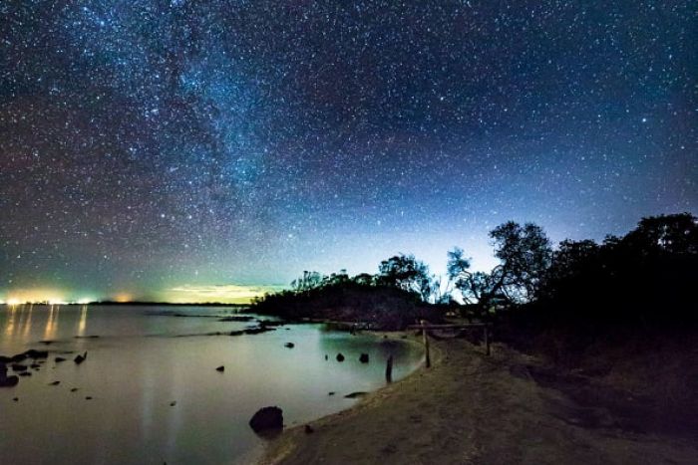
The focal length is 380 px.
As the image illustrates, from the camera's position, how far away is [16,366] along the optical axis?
1326 inches

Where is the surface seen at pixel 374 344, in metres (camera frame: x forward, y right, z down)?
(52.34, 3.52, 15.44)

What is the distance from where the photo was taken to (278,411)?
17.8 m

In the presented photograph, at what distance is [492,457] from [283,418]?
475 inches

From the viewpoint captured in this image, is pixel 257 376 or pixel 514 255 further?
pixel 514 255

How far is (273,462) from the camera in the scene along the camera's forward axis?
40.6ft

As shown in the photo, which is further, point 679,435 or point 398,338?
point 398,338

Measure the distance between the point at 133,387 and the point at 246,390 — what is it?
8.83 metres

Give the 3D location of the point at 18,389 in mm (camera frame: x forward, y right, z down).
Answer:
(26172, -22855, 10893)

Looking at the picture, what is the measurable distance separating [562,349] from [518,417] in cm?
1277

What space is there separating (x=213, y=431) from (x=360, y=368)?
1746 centimetres

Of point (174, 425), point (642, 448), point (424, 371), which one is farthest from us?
point (424, 371)

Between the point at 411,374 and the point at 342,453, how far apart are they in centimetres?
1581

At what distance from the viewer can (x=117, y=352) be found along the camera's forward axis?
47.4 meters

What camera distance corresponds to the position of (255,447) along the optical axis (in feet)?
49.6

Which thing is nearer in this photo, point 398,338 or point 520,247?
point 520,247

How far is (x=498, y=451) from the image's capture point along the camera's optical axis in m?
10.8

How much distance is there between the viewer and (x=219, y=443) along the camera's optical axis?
16266 millimetres

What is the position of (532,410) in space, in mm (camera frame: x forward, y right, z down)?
(14344, 6971, 6764)

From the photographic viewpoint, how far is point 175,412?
70.4ft

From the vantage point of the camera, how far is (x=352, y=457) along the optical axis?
11.4m

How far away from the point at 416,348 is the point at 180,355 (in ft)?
92.2

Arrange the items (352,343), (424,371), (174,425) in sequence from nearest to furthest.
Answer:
(174,425) → (424,371) → (352,343)
